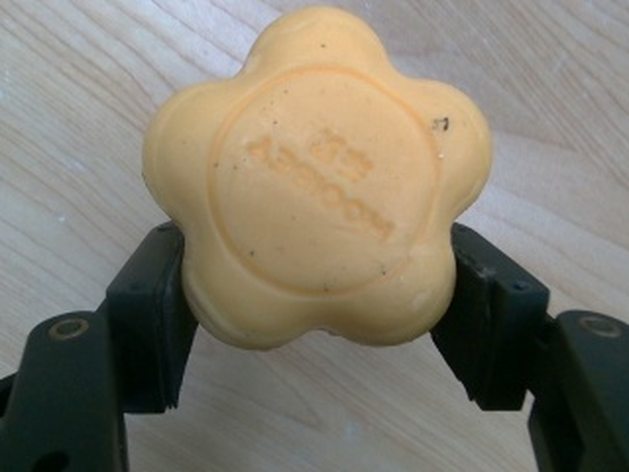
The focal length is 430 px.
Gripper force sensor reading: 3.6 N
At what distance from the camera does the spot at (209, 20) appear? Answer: 13 cm.
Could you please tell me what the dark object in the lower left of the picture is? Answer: It is one of the gripper's fingers.
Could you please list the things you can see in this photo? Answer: I can see a yellow flower-shaped object, two dark gripper fingers and a light wood-grain surface.
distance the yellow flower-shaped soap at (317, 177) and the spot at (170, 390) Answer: 4 cm.
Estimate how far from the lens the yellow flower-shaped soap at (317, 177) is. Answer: 7 cm.
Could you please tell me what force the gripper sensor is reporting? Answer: It is reporting 3.6 N.
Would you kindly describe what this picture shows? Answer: A dark two-fingered gripper is positioned around a yellow, flower-shaped object with embossed lettering, above a pale wood-grain surface.
